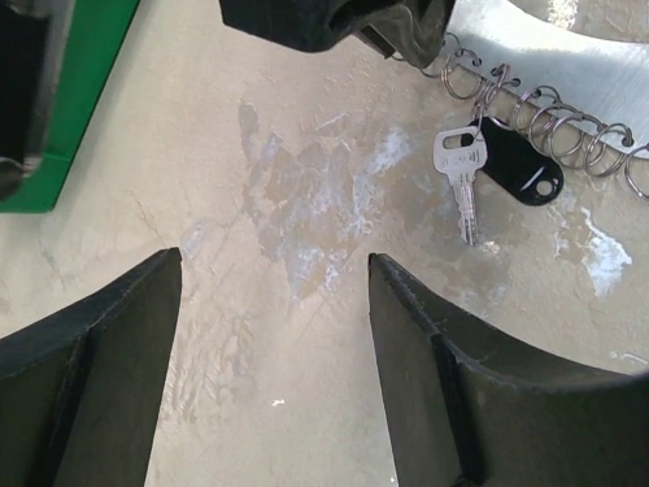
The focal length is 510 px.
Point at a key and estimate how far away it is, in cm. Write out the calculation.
Position in the image: (456, 161)
Opposite edges: (460, 129), (460, 226)
Apparent span = 226 - 129 = 97 px
Physical span: about 4.5 cm
Depth = focal length * physical span / apparent span = 510 * 4.5 / 97 = 23.7 cm
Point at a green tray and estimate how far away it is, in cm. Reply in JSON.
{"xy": [107, 3], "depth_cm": 32.8}
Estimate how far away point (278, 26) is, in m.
0.087
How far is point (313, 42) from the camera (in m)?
0.086
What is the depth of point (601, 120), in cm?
20.6
